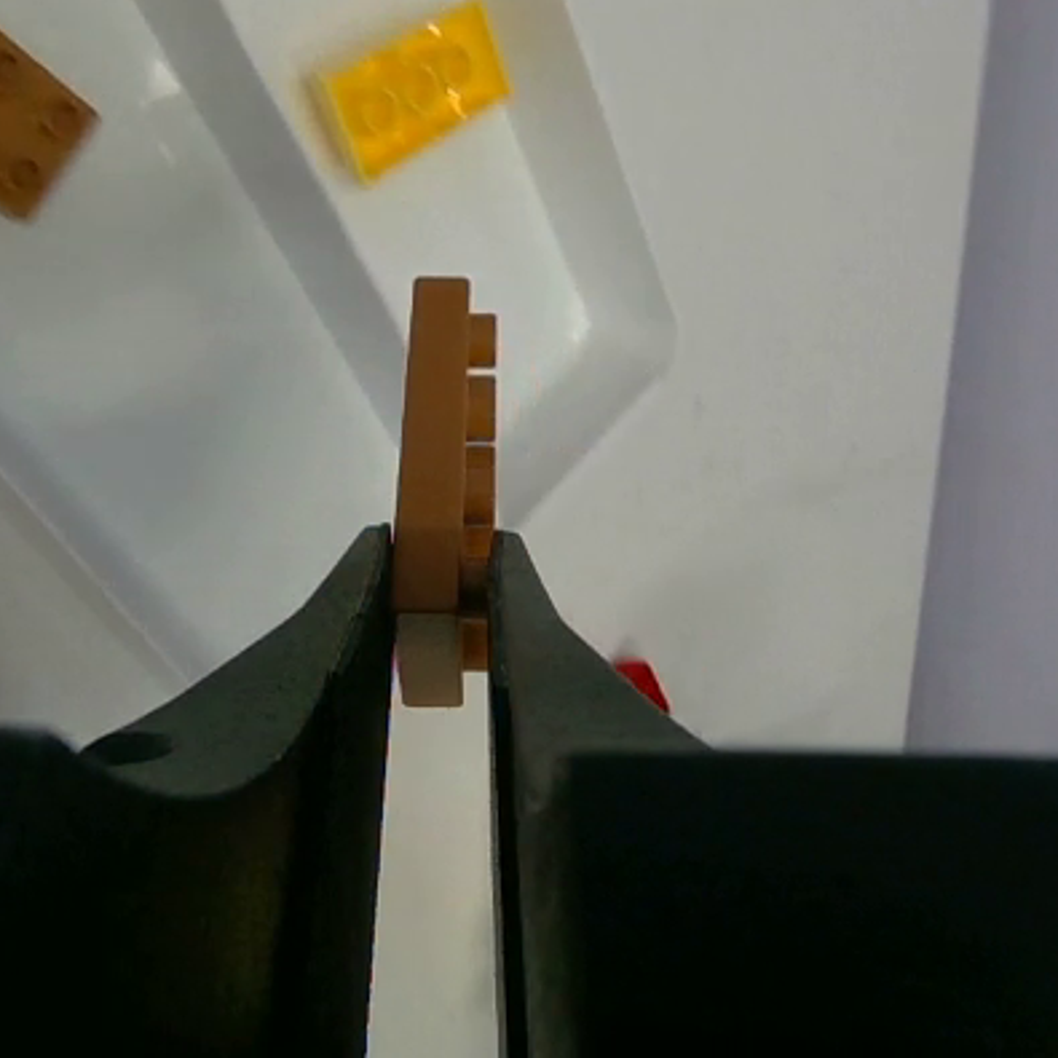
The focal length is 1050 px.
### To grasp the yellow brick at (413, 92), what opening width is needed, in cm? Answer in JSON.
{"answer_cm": 2.9}

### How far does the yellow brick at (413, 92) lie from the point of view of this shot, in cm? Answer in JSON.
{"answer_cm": 29.4}

